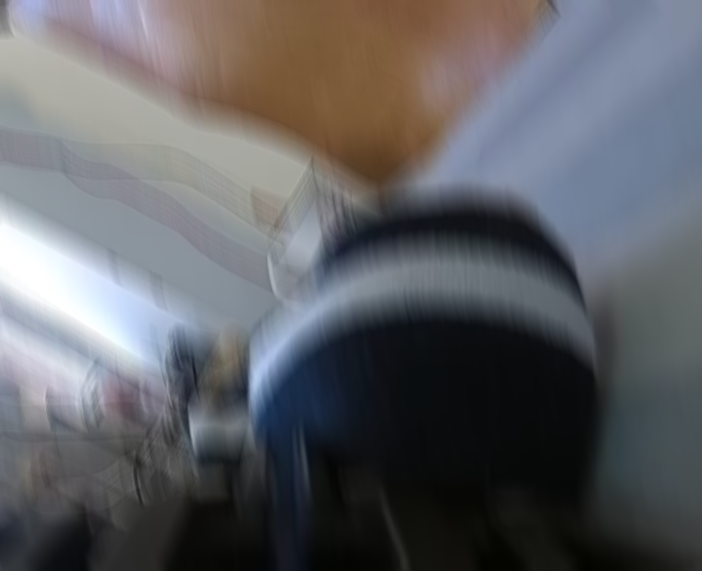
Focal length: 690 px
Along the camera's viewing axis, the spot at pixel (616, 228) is 0.201 m out.
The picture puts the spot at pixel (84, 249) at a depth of 0.844 m.
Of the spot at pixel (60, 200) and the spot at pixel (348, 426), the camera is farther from the spot at pixel (60, 200).
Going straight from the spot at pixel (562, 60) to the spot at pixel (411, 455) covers 0.301 m.
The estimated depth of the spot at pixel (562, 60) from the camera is 0.352 m.
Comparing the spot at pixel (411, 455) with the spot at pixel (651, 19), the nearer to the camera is the spot at pixel (411, 455).
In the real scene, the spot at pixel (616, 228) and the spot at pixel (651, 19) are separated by 0.112 m, point to point.
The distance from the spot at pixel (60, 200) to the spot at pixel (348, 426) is 0.836 m.
